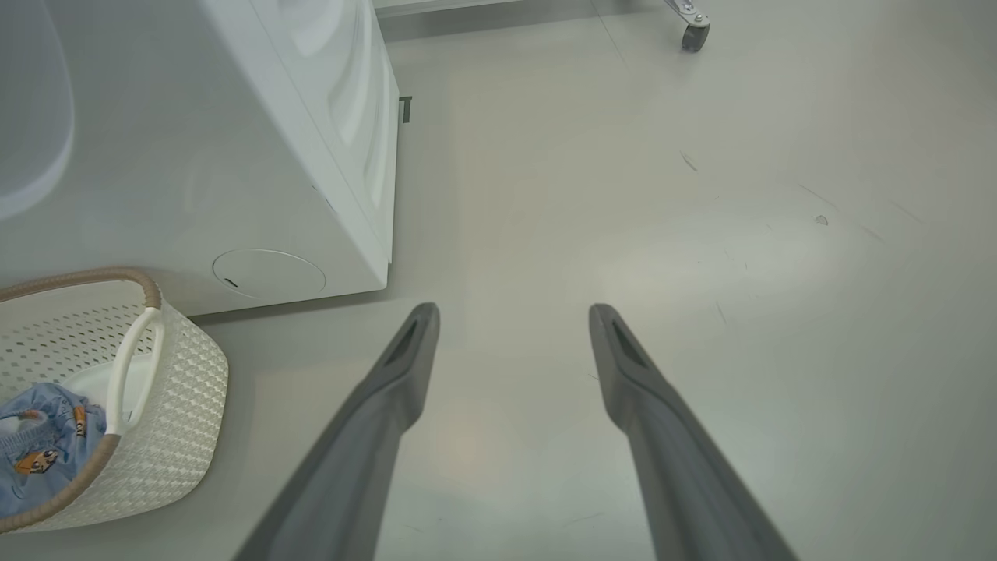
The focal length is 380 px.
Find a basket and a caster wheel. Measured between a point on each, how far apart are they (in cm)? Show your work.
Basket: pixel (95, 337), depth ≈ 41.9 cm
Caster wheel: pixel (694, 37), depth ≈ 75.4 cm
Difference in the image plane ≈ 103.1 cm
Depth difference = 75.4 - 41.9 = 33.5 cm
Distance = √(difference in the image plane² + depth difference²) = √(103.1² + 33.5²) = 108.4 cm
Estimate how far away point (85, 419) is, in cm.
38.6
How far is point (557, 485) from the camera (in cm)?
35.2
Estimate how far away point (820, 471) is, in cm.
33.9
